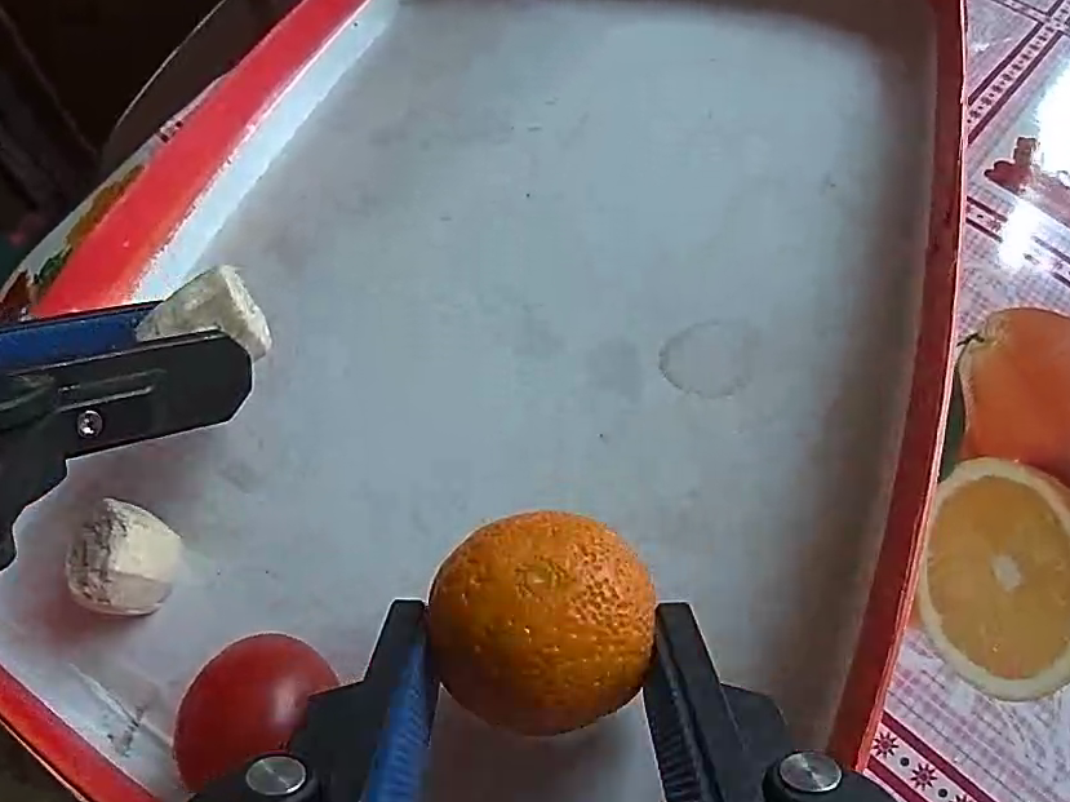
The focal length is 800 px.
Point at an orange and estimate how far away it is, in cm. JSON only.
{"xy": [544, 623], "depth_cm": 10.4}
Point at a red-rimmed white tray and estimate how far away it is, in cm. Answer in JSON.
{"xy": [948, 255], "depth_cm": 14.1}
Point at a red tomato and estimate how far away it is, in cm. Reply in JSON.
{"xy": [253, 707], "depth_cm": 11.9}
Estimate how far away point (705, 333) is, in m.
0.17
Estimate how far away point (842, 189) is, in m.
0.19
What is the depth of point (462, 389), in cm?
17.6
